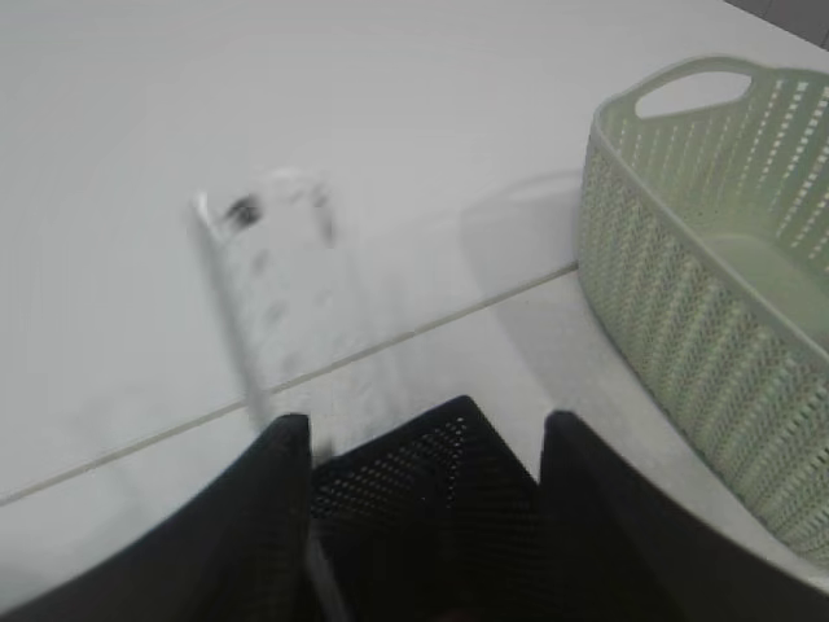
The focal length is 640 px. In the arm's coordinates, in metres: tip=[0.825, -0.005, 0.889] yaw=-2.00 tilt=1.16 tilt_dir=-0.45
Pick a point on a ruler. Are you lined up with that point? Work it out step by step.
Ruler: at (279, 303)
Spot straight below the gripper: below the image
Offset right in the image ~ -0.063 m
Offset up in the image ~ 0.154 m
Image right, in the arm's axes = (cos(yaw), sin(yaw)) = (cos(-2.00), sin(-2.00)) = (-0.416, -0.909)
Image up, in the arm's axes = (-sin(yaw), cos(yaw)) = (0.909, -0.416)
Move = offset right * image right + offset up * image up = -0.063 * (-0.416, -0.909) + 0.154 * (0.909, -0.416) = (0.166, -0.007) m
Target = tip + move = (0.825, -0.005) + (0.166, -0.007) = (0.991, -0.012) m
Length of the move = sqrt(0.166**2 + (-0.007)**2) = 0.166 m
Lined up (within 0.02 m)? 0.166 >= 0.02, so no
